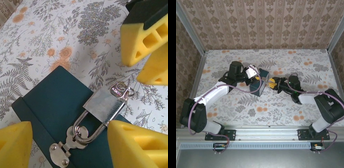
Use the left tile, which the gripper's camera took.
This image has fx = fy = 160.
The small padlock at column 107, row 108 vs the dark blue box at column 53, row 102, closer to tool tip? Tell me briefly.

The closer one is the small padlock.

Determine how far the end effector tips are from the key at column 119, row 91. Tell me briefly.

Around 7.9 cm, I'd say.

